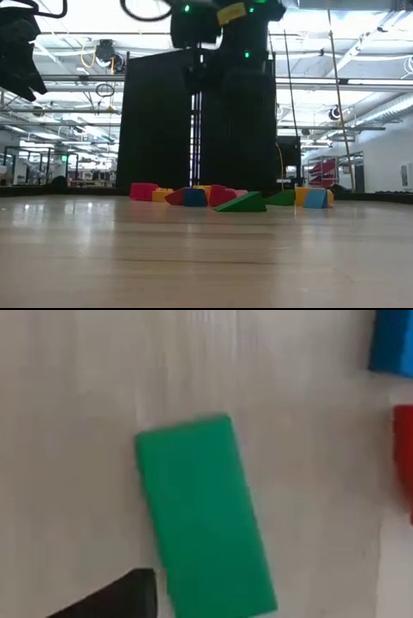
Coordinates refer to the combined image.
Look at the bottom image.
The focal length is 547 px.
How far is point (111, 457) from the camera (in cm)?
16.5
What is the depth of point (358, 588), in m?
0.186
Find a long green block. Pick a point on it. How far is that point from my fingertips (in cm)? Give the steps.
Where the fingertips would meet: pixel (301, 588), depth ≈ 10.9 cm
Long green block: pixel (202, 521), depth ≈ 15.2 cm
Ahead = object depth - fingertip depth = 15.2 - 10.9 = 4.3 cm
Right of the fingertips ≈ -2.3 cm
Down from the fingertips ≈ -1.1 cm
Total distance = √(ahead² + right² + down²) = √(4.3² + (-2.3)² + (-1.1)²) = 5.0 cm
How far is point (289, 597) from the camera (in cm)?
18.4
